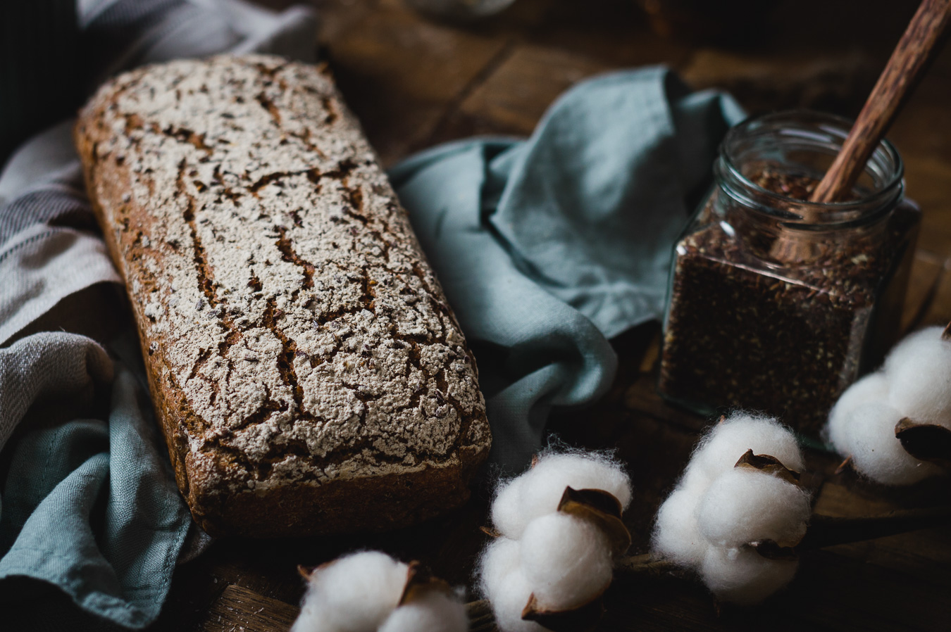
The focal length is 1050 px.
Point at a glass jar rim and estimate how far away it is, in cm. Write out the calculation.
Position in the image: (831, 141)
Endpoints: (725, 136), (904, 176)
Span in the image = √((904 - 725)² + (176 - 136)²) = 183 px
Actual span ≈ 6.7 cm
Depth = focal length × actual span / span in the image = 1050 × 6.7 / 183 = 38.4 cm
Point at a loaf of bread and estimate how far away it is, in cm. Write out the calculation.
Position in the image: (280, 300)
Endpoints: (166, 64), (387, 528)
Span in the image = √((387 - 166)² + (528 - 64)²) = 514 px
Actual span ≈ 16.8 cm
Depth = focal length × actual span / span in the image = 1050 × 16.8 / 514 = 34.3 cm
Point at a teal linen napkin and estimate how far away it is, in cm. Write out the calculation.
Position in the image: (564, 236)
Endpoints: (492, 461), (658, 67)
Span in the image = √((658 - 492)² + (461 - 67)²) = 428 px
Actual span ≈ 17.8 cm
Depth = focal length × actual span / span in the image = 1050 × 17.8 / 428 = 43.7 cm
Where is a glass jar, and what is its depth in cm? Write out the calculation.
Position in the image: (785, 274)
Endpoints: (725, 411), (844, 119)
Span in the image = √((844 - 725)² + (411 - 119)²) = 315 px
Actual span ≈ 10.8 cm
Depth = focal length × actual span / span in the image = 1050 × 10.8 / 315 = 36.0 cm
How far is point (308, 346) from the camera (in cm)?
33.0
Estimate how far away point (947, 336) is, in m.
0.335
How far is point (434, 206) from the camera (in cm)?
44.2
